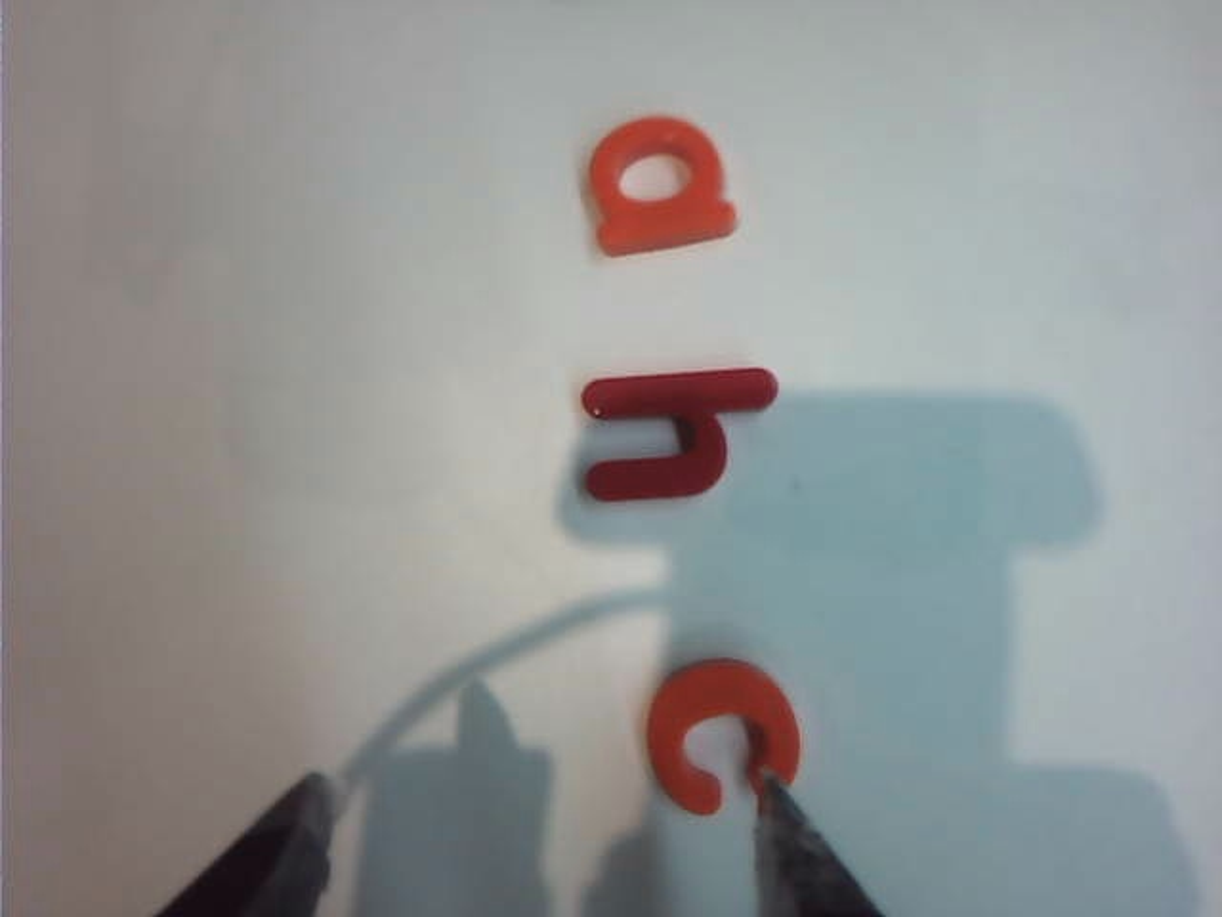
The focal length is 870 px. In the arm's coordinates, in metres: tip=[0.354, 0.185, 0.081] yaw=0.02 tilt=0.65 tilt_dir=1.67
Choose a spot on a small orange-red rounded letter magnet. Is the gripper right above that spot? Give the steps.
Small orange-red rounded letter magnet: pixel (697, 214)
Where the gripper would land: (588, 709)
Offset right in the image ≈ 0.017 m
Offset up in the image ≈ 0.082 m
Image right, in the arm's axes = (cos(yaw), sin(yaw)) = (cos(0.02), sin(0.02)) = (1.000, 0.020)
Image up, in the arm's axes = (-sin(yaw), cos(yaw)) = (-0.020, 1.000)
Move = offset right × image right + offset up × image up = 0.017 × (1.000, 0.020) + 0.082 × (-0.020, 1.000) = (0.015, 0.082) m
New position = tip + move = (0.354, 0.185) + (0.015, 0.082) = (0.369, 0.267) m
Distance to move = √(0.015² + 0.082²) = 0.083 m
Lined up (within 0.02 m)? 0.083 ≥ 0.02, so no
